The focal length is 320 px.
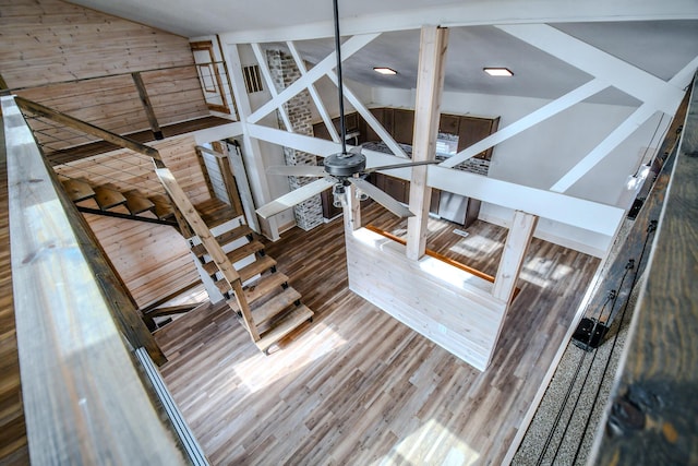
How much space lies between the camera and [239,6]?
336cm

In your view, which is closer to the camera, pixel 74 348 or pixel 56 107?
pixel 74 348

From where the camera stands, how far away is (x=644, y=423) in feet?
0.70

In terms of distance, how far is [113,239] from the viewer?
5.16m

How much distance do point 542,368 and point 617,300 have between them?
268cm

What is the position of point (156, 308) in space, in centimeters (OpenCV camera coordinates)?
(-351, 137, 579)

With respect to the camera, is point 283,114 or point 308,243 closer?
point 283,114

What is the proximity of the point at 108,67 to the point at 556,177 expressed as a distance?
7448 millimetres

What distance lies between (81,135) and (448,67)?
5481 mm

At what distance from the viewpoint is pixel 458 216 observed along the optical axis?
6770 millimetres

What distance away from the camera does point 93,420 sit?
28cm

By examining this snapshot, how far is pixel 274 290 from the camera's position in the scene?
16.1ft

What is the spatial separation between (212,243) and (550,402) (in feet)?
10.5

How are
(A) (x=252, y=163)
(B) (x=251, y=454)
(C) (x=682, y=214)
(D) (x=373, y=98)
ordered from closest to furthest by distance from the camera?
(C) (x=682, y=214)
(B) (x=251, y=454)
(A) (x=252, y=163)
(D) (x=373, y=98)

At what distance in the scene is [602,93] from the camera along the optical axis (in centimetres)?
407

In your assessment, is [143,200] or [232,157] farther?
[232,157]

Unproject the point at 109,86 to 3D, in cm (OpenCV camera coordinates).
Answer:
(-374, -228, 496)

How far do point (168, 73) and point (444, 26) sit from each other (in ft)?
16.4

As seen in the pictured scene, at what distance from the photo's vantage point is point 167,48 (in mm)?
5309

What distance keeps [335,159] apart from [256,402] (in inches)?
128

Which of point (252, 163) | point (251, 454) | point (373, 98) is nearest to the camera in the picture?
point (251, 454)

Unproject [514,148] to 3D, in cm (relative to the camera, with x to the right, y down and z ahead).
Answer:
(303, -154, 583)

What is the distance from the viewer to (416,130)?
2.95 m
